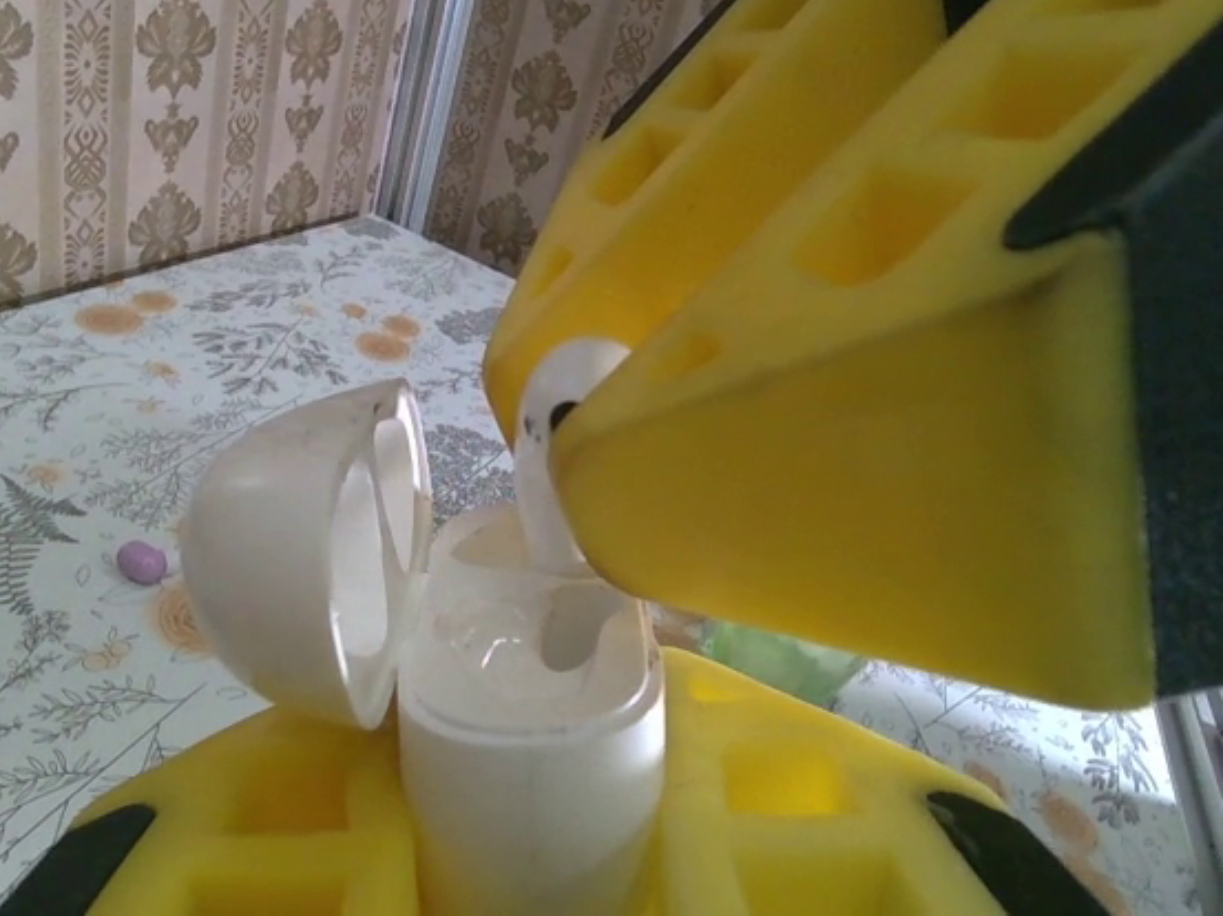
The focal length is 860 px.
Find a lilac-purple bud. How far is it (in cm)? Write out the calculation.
Position in the image: (142, 563)
Edge pixels: (116, 552), (167, 575)
Span in pixels = √((167 − 116)² + (575 − 552)²) = 56 px
Real span ≈ 2.4 cm
Distance from the camera = focal length × real span / span in pixels = 860 × 2.4 / 56 = 36.9 cm
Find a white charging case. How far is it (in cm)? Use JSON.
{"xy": [529, 726], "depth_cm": 5.7}
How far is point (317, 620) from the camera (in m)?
0.06
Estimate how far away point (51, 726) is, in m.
0.31
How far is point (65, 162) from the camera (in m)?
0.55
